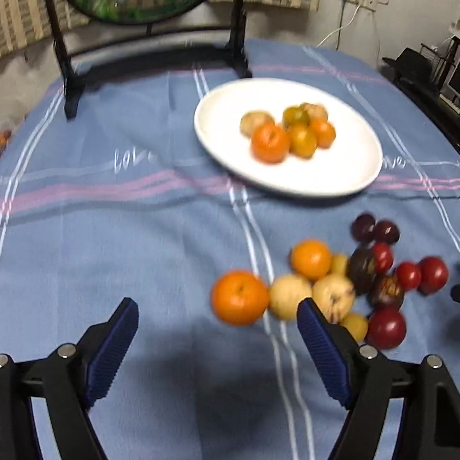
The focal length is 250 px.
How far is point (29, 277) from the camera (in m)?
0.209
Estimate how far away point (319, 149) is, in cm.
30.6
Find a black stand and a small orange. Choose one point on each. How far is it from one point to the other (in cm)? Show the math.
Black stand: pixel (231, 54), depth ~ 41.8 cm
Small orange: pixel (240, 298), depth ~ 18.0 cm
Offset across the image ~ 40.9 cm
Depth offset = 41.8 - 18.0 = 23.8 cm
Distance = sqrt(offset across the image**2 + depth offset**2) = sqrt(40.9**2 + 23.8**2) = 47.3 cm
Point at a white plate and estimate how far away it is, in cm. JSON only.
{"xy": [347, 168], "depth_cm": 28.8}
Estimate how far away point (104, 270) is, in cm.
21.9
